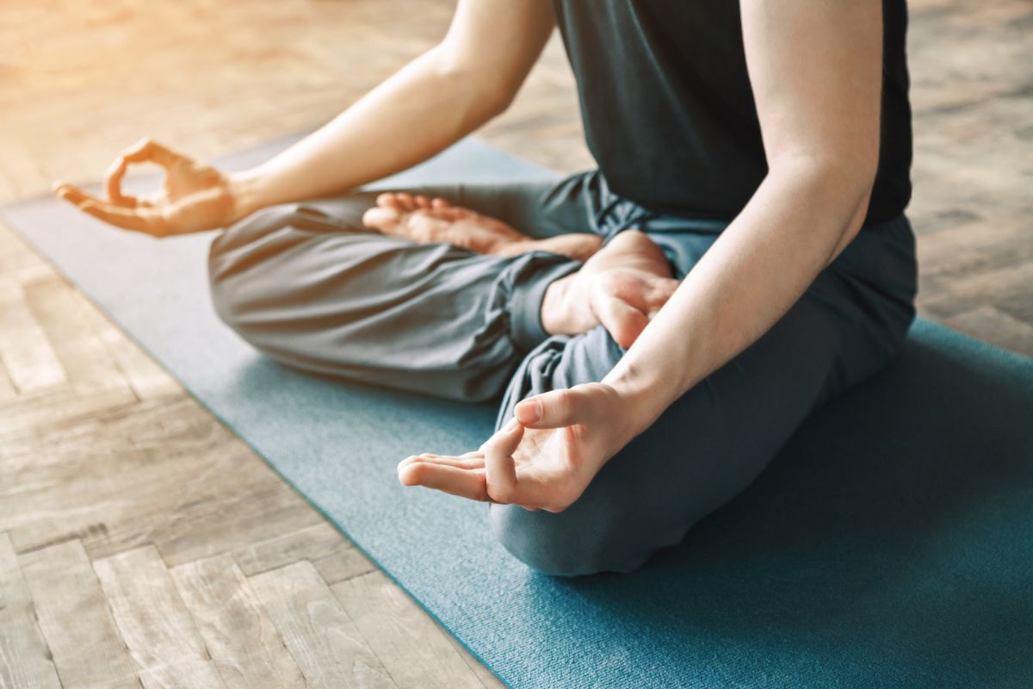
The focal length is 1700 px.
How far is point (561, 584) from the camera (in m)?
1.358
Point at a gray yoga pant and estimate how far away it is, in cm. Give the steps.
Position in the image: (515, 357)
Opposite edges: (215, 280), (887, 363)
Size in the image = √((887 − 215)² + (363 − 280)²) = 677 px
Real size ≈ 60.0 cm
Depth = focal length × real size ÷ size in the image = 1700 × 60.0 ÷ 677 = 150.7 cm
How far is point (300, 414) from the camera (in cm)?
161.6
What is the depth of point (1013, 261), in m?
1.788
